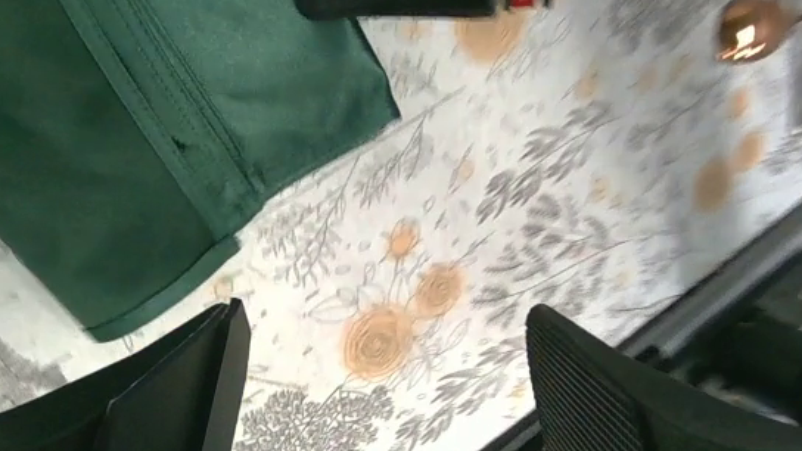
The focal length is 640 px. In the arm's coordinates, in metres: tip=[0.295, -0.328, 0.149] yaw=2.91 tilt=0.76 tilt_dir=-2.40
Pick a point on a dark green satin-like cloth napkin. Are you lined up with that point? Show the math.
Dark green satin-like cloth napkin: at (56, 16)
Where the gripper would land if lowered straight down: (236, 203)
Gap right in the image ≈ -0.058 m
Gap up in the image ≈ 0.071 m
Image right, in the arm's axes = (cos(yaw), sin(yaw)) = (cos(2.91), sin(2.91)) = (-0.973, 0.230)
Image up, in the arm's axes = (-sin(yaw), cos(yaw)) = (-0.230, -0.973)
Move = gap right × image right + gap up × image up = -0.058 × (-0.973, 0.230) + 0.071 × (-0.230, -0.973) = (0.040, -0.082) m
New position = tip + move = (0.295, -0.328) + (0.040, -0.082) = (0.335, -0.410) m
Distance to move = √(0.040² + (-0.082)²) = 0.091 m
Lined up (within 0.02 m)? 0.091 ≥ 0.02, so no
